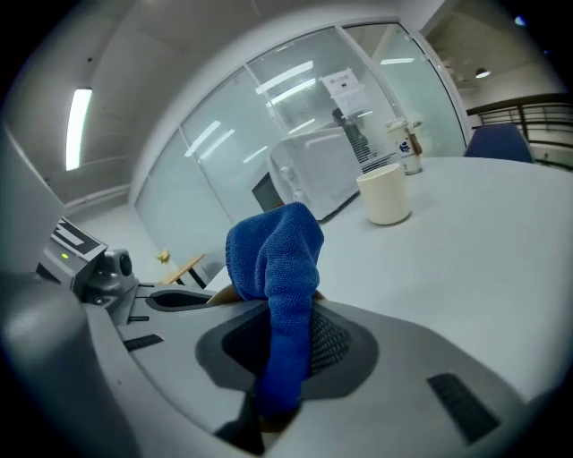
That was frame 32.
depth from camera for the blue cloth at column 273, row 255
That's 8.5 centimetres.

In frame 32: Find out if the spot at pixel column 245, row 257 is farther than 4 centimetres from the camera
yes

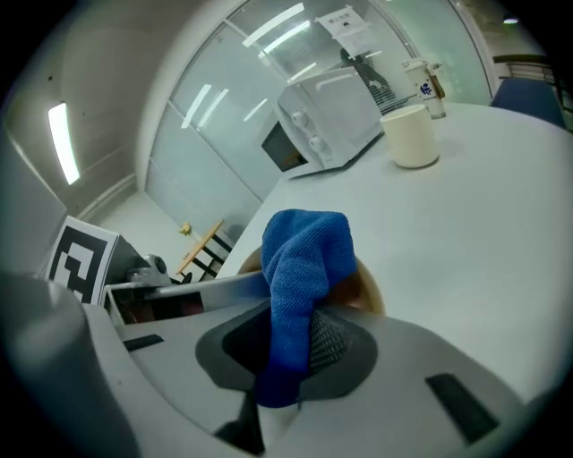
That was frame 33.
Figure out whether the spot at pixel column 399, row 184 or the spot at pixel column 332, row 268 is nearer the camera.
The spot at pixel column 332, row 268.

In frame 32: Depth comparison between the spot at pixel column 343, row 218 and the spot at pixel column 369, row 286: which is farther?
The spot at pixel column 343, row 218 is the farther one.

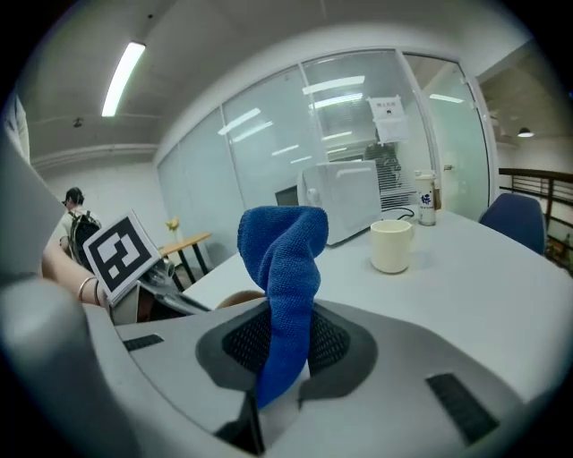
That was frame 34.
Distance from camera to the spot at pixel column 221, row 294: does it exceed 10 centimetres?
yes

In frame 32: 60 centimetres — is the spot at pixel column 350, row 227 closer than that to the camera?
yes

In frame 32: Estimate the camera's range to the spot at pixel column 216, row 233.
It's roughly 165.8 centimetres from the lens.

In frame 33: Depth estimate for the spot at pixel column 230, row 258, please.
It's 40.4 centimetres away.

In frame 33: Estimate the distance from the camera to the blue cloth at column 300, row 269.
Depth: 7.3 centimetres.

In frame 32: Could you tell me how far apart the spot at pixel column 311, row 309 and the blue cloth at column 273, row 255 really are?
Best guess: 4.2 centimetres.

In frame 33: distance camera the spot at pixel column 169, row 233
Looks like 220.9 centimetres.

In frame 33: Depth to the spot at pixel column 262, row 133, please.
Its depth is about 46.0 centimetres.

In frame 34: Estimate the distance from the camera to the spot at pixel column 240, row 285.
Maybe 33.1 centimetres.

